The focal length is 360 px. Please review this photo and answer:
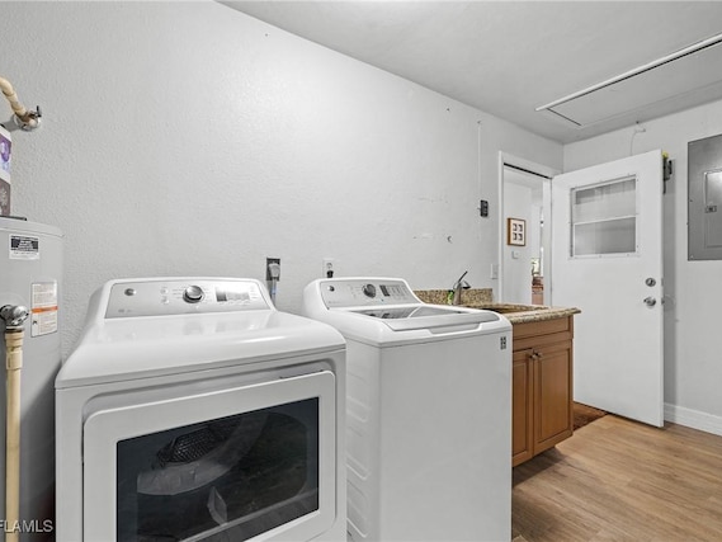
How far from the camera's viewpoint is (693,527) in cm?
159

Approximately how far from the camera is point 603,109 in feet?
8.82

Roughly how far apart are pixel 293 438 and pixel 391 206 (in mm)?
1532

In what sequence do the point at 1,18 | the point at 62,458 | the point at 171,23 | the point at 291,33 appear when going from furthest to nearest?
the point at 291,33
the point at 171,23
the point at 1,18
the point at 62,458

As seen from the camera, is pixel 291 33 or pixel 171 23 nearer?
pixel 171 23

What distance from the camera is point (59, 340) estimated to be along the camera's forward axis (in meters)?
1.01

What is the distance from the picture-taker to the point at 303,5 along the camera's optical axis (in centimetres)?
167

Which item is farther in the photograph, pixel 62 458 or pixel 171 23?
pixel 171 23

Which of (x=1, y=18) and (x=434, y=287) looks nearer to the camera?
(x=1, y=18)

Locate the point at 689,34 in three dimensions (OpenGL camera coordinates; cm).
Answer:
(170, 122, -183)

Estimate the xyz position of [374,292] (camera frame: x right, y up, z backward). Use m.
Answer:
(0.07, -0.11, -1.83)

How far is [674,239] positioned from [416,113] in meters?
2.26

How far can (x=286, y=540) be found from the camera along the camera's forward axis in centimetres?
95

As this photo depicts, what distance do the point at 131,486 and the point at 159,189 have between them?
1150 mm

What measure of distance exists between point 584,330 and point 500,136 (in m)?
1.79

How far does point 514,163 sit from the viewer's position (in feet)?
9.61

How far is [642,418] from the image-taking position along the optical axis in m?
2.67

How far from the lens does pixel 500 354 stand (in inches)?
56.8

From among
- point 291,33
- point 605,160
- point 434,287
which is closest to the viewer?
point 291,33

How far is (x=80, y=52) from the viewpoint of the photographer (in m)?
1.41

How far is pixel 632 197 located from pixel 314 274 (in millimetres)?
2657

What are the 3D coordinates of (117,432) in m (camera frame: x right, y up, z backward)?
(-0.49, -0.33, -0.75)

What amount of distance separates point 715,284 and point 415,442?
9.09ft
